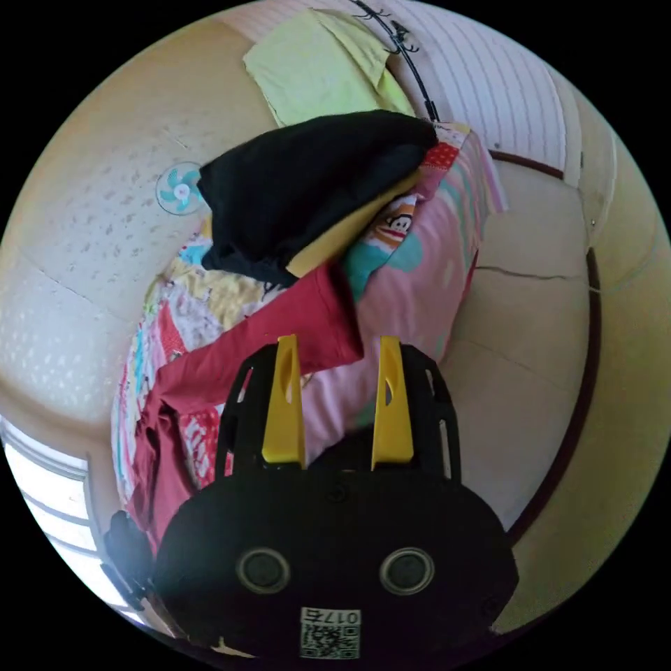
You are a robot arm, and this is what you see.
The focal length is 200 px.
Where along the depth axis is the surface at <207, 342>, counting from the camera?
35.8 centimeters

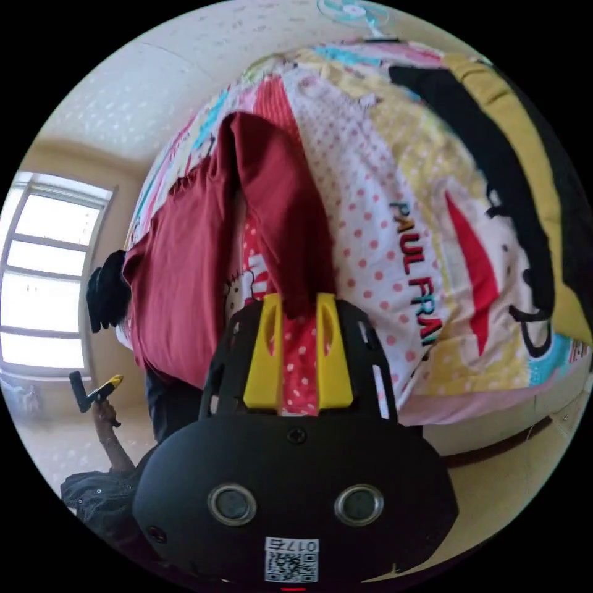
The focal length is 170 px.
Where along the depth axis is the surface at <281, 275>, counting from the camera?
14.7 centimeters

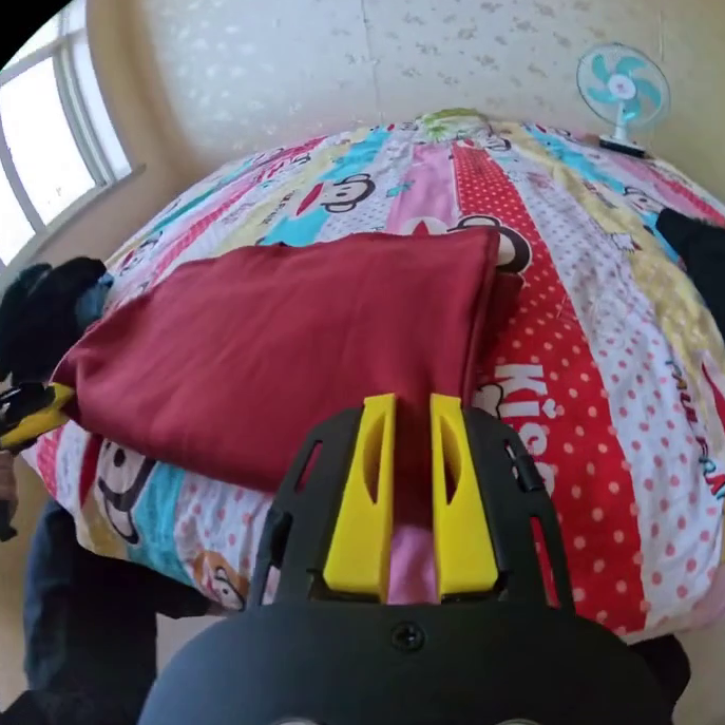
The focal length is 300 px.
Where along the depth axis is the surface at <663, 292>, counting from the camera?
23.4 centimeters

